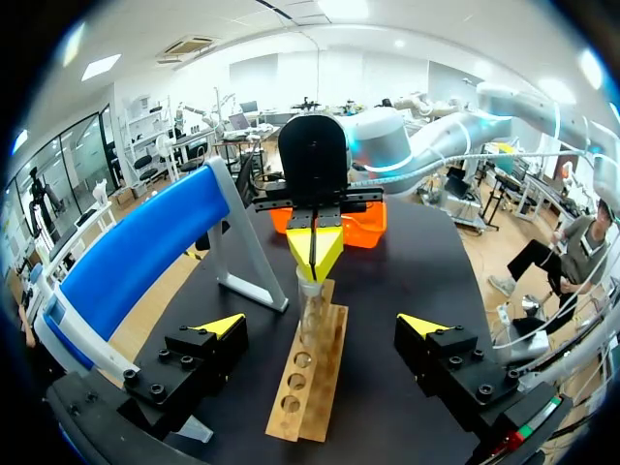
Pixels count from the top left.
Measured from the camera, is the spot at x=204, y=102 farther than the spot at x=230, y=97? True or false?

true

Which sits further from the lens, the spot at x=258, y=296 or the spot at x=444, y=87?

the spot at x=444, y=87

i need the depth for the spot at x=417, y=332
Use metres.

0.08 m

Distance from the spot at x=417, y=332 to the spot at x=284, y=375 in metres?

0.19 m

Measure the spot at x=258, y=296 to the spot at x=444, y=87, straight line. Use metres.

5.57 m

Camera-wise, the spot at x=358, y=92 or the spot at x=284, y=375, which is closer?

the spot at x=284, y=375

